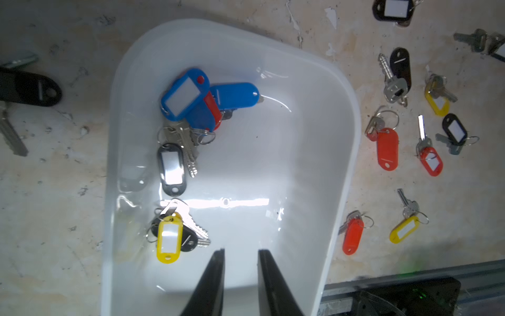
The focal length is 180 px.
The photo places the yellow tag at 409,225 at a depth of 24.9 centimeters.
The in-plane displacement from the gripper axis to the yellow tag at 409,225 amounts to 23.0 centimeters right and 10.3 centimeters down.
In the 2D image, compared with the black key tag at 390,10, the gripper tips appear lower.
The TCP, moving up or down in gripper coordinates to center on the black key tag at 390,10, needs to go 13.5 centimeters up.
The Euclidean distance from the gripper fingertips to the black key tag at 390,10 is 26.6 centimeters.
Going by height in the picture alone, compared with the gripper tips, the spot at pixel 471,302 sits lower.
